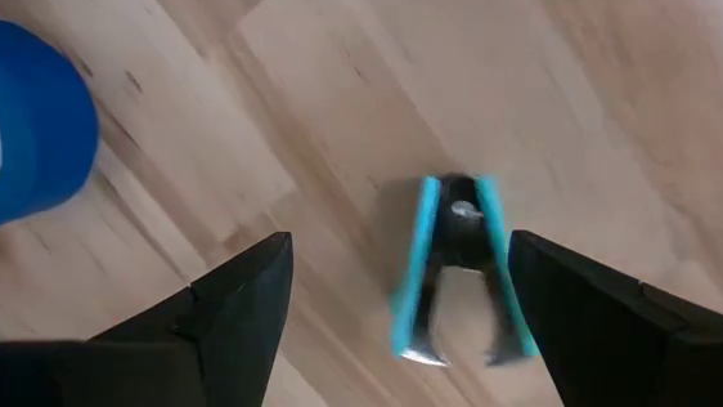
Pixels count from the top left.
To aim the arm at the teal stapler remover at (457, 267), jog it 1.6 cm right and 1.2 cm down.
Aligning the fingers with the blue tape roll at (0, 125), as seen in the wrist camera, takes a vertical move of 3.0 cm up.
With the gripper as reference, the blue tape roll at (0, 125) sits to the left.
